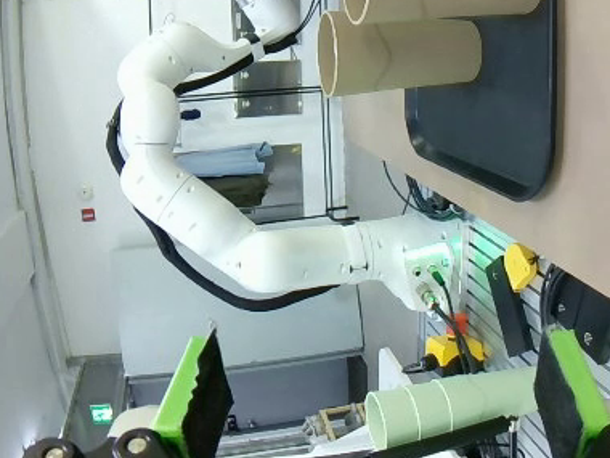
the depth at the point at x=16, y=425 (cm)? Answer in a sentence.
The point at x=16, y=425 has a depth from the camera of 362.4 cm.

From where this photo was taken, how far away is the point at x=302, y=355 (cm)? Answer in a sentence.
Measured from the camera, the point at x=302, y=355 is 479.8 cm away.

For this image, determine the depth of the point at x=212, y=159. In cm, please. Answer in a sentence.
The camera is separated from the point at x=212, y=159 by 426.3 cm.

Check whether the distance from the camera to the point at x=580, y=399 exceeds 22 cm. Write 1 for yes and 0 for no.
0

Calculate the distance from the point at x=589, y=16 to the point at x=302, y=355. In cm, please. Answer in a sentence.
From the point at x=589, y=16 to the point at x=302, y=355 it is 458.9 cm.

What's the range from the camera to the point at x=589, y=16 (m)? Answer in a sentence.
Looking through the camera, the point at x=589, y=16 is about 0.379 m away.

